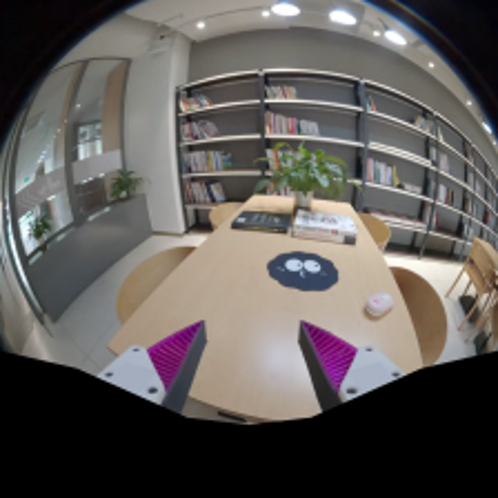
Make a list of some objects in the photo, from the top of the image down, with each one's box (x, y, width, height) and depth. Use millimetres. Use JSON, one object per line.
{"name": "green potted plant", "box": [256, 142, 93, 67], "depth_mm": 816}
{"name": "green potted plant", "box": [111, 169, 31, 31], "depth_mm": 2204}
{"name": "white book", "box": [211, 182, 16, 20], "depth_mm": 2429}
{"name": "wooden chair", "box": [209, 202, 33, 27], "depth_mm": 1172}
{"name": "white book", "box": [293, 209, 65, 27], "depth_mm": 776}
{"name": "black book", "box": [231, 211, 60, 22], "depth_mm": 857}
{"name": "wooden chair", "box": [358, 213, 33, 38], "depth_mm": 954}
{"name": "wooden chair", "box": [116, 247, 80, 75], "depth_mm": 666}
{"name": "black mouse pad", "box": [267, 251, 71, 40], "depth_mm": 568}
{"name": "pink computer mouse", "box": [367, 293, 27, 23], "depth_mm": 375}

